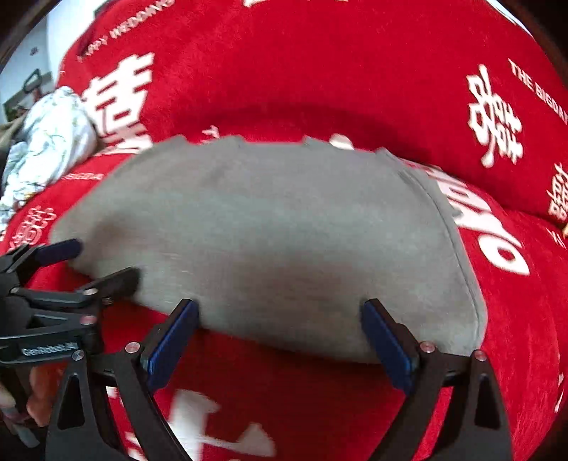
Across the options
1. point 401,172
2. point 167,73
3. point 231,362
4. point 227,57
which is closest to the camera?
point 231,362

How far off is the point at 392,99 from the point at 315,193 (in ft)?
0.776

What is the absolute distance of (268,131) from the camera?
1.171ft

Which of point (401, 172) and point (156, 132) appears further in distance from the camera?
point (156, 132)

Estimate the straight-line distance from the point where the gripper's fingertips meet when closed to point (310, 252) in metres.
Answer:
0.038

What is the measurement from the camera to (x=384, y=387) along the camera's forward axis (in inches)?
3.56

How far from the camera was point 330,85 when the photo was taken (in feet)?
0.867

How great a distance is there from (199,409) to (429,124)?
43.2cm

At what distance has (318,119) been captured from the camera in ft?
1.032

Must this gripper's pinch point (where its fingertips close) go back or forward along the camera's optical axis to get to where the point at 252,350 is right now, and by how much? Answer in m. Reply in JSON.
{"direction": "back", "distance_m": 0.019}

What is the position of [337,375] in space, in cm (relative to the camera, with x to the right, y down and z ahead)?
(3.1, 7.1, 9.8)

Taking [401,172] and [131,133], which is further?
[131,133]

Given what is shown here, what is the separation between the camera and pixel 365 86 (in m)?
0.249

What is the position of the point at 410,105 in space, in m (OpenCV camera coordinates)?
(0.203, -0.211, 0.244)

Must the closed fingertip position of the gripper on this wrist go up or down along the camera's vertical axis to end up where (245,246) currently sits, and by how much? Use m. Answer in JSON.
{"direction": "up", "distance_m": 0.034}

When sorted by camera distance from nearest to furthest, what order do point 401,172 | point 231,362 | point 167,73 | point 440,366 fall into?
point 440,366 < point 231,362 < point 401,172 < point 167,73

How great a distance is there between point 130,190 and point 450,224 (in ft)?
1.056

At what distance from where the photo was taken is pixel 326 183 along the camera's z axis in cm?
19.2

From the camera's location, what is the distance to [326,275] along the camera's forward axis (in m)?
0.132

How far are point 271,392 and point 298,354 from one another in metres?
0.026

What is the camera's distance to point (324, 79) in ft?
0.855

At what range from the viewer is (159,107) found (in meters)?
0.345

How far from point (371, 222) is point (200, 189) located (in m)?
0.151

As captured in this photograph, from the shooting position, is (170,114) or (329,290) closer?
(329,290)

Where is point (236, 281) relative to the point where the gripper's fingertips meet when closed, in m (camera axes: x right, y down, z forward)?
(-0.027, -0.013, 0.001)

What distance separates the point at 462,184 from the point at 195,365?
1.495 feet

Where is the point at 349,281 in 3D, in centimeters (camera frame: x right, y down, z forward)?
(4.4, 2.4, 12.9)
